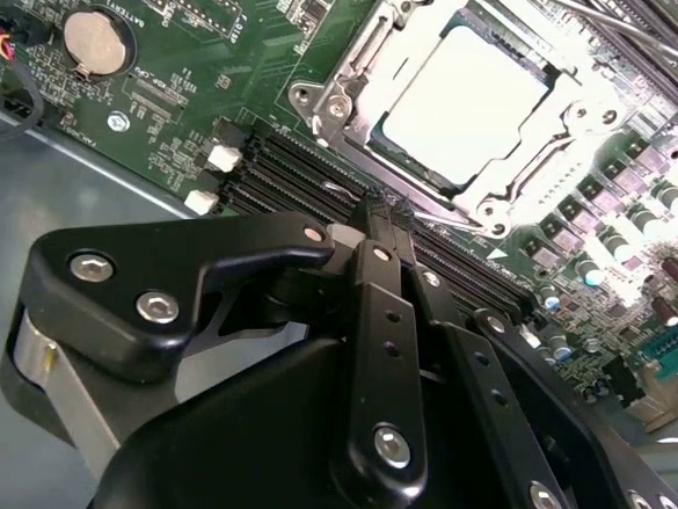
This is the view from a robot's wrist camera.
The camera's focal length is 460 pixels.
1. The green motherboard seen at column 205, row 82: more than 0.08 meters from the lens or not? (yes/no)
Yes.
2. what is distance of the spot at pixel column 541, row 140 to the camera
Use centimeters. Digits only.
16.1
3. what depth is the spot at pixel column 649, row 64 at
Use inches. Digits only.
5.9
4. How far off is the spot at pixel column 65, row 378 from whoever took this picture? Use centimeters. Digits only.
7.0
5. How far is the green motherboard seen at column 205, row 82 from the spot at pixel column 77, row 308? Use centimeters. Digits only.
11.7
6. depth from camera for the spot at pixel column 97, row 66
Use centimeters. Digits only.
15.5
